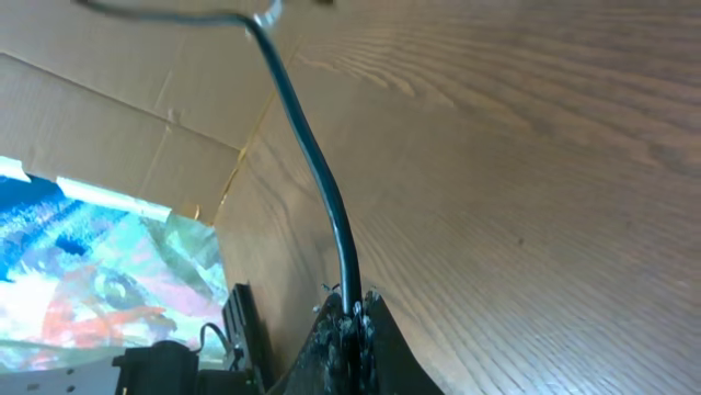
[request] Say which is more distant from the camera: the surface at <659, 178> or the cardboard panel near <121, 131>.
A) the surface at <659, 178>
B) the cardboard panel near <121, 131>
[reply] B) the cardboard panel near <121, 131>
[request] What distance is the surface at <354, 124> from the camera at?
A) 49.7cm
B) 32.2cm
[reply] A) 49.7cm
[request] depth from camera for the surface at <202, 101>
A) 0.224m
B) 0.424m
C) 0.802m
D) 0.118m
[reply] C) 0.802m
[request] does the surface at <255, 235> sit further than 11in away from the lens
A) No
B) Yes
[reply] B) Yes
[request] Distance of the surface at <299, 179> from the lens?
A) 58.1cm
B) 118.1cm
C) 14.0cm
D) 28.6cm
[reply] A) 58.1cm
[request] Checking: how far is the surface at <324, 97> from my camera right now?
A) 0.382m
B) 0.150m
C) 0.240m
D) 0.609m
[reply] D) 0.609m
